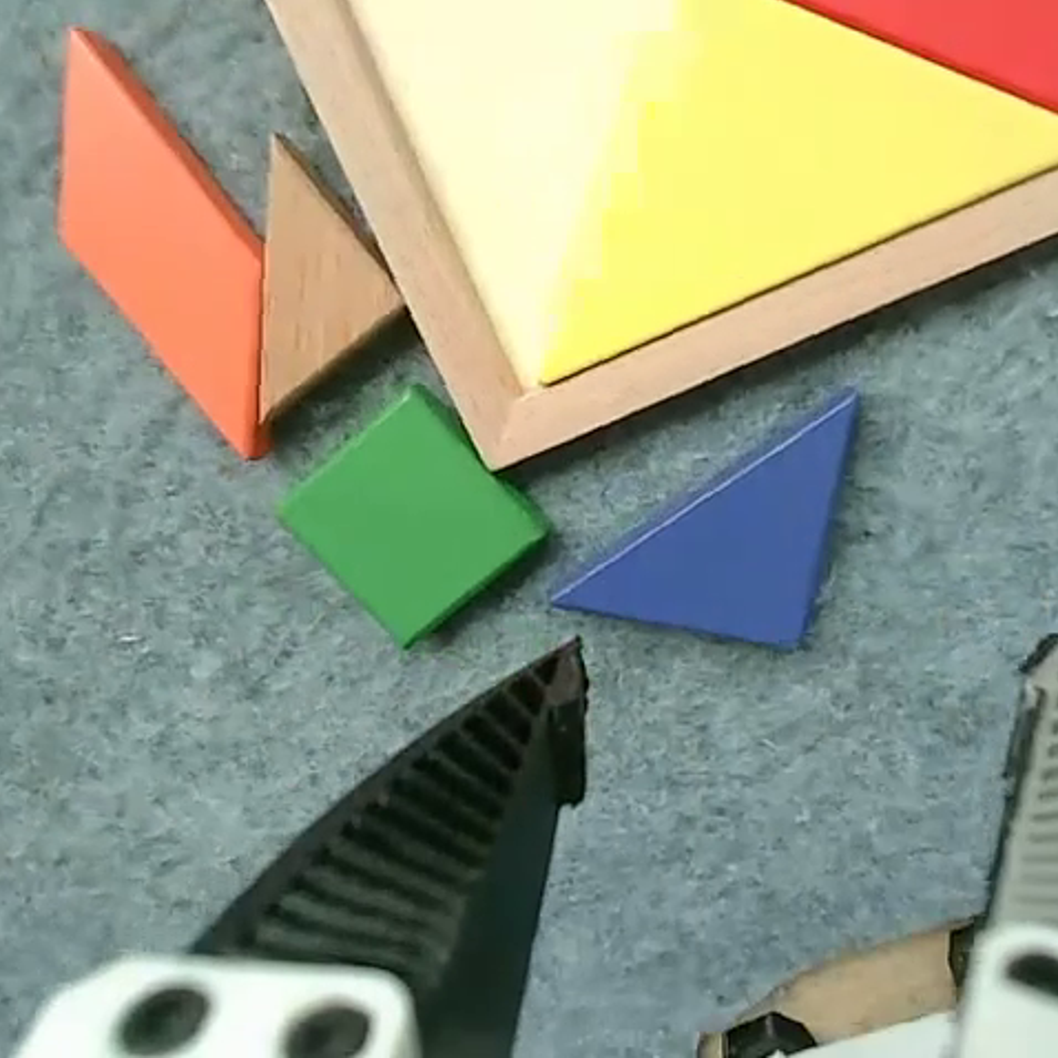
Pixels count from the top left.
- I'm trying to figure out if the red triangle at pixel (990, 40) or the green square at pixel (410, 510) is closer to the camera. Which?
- The red triangle sits closer.
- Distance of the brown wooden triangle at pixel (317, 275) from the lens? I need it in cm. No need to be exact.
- I'd say 17 cm.
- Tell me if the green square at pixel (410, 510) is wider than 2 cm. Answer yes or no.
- yes
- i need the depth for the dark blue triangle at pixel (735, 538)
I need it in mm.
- Estimated at 172 mm.
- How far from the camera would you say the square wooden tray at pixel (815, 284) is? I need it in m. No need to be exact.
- Somewhere near 0.16 m.
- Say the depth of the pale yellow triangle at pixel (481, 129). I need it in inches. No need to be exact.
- Looks like 6 in.
